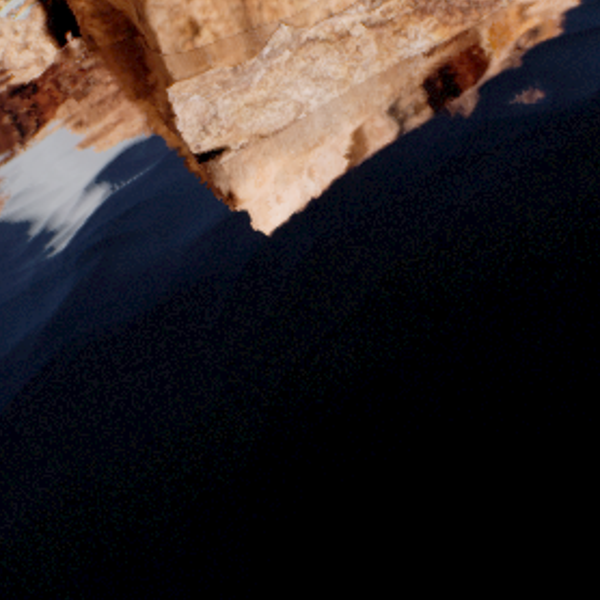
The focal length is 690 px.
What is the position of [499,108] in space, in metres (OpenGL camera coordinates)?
(5.50, 5.35, -19.11)

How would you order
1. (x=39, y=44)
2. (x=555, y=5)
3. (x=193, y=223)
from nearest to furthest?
(x=193, y=223)
(x=555, y=5)
(x=39, y=44)

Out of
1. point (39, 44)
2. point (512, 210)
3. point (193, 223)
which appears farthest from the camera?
point (39, 44)

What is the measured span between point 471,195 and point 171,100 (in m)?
13.1

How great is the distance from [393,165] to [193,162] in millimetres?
8442

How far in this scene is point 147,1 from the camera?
3528 cm

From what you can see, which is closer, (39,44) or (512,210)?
(512,210)

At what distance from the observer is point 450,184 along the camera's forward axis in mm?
17342

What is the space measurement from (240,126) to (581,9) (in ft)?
37.8

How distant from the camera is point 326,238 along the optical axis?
1762 centimetres

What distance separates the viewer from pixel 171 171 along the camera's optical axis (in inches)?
966

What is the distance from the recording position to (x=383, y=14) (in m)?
23.7

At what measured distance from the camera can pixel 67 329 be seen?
62.5ft

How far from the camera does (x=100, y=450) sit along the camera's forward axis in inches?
588

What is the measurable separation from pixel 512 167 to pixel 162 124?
16520 mm

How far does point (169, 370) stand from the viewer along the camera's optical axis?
16055mm

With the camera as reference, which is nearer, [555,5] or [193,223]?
[193,223]

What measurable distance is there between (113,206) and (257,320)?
10567 millimetres

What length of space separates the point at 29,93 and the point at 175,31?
1236 centimetres

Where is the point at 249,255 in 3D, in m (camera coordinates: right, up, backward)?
(-1.38, 1.24, -18.38)

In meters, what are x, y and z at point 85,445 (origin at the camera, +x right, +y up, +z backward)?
(-4.75, -3.16, -15.22)

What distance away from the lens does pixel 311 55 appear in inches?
931
